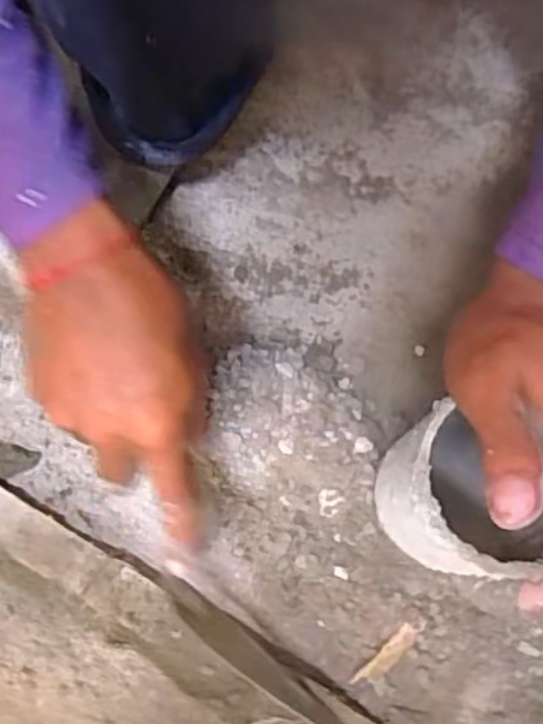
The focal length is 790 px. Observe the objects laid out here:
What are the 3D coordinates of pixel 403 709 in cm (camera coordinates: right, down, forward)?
(8.0, 21.2, 47.2)

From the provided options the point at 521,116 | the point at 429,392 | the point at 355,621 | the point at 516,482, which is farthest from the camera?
the point at 521,116

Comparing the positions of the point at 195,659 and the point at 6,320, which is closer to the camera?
the point at 195,659

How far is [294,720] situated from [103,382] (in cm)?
23.4

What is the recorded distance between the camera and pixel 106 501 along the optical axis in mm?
528

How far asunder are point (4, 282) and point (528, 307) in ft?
1.27

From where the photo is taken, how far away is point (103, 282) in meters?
0.37

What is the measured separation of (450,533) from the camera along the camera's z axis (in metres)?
0.34

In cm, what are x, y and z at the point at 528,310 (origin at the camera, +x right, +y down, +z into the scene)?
(10.6, -2.0, 33.5)

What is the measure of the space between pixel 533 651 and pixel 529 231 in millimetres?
245

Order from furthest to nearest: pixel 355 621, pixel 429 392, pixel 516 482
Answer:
pixel 429 392 > pixel 355 621 > pixel 516 482

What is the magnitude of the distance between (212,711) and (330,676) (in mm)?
81

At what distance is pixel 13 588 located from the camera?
1.614ft

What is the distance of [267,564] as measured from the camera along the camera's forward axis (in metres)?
0.52

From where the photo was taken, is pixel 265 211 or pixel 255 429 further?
pixel 265 211

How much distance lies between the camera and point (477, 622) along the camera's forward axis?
0.47 meters

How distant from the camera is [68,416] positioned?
388 mm

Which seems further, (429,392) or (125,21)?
(429,392)

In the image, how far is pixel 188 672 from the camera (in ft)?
1.53

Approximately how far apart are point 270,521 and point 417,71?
0.36 metres

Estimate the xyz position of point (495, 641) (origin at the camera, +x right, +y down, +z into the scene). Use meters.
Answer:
(0.131, 0.165, 0.460)

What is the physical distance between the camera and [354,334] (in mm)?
565

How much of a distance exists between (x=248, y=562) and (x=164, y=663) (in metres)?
0.09
